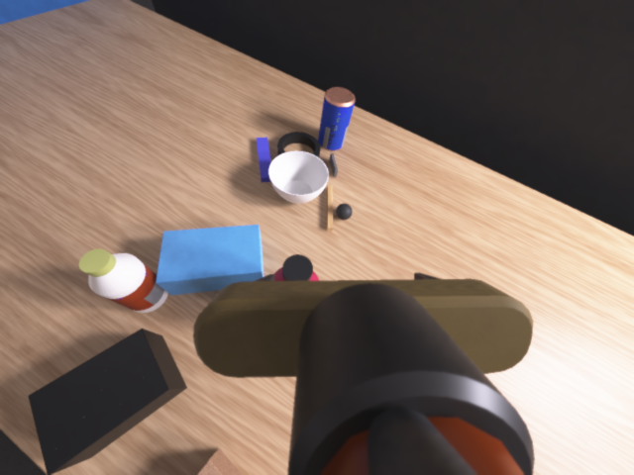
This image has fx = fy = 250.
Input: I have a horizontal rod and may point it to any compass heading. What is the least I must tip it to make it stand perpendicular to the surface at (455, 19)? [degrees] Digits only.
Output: 0
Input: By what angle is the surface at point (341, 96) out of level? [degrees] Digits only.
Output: 0
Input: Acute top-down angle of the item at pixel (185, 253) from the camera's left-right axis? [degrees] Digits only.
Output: 9
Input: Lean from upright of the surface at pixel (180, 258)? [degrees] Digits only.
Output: 90
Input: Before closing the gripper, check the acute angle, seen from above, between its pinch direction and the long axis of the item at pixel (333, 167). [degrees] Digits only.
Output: 81
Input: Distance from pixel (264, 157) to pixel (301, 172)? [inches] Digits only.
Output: 4
